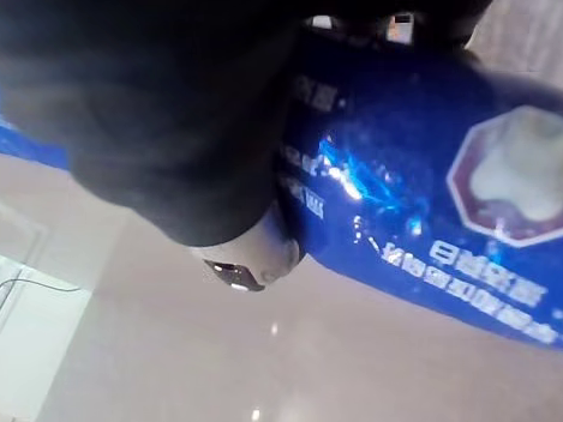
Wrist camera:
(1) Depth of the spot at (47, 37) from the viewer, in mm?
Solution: about 45 mm
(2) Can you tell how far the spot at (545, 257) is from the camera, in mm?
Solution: about 67 mm
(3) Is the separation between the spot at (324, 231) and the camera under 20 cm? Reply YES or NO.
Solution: YES
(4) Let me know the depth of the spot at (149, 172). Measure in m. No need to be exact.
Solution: about 0.07 m
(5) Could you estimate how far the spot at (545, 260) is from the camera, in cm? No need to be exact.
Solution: about 7 cm
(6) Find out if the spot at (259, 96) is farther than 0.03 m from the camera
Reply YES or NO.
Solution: YES
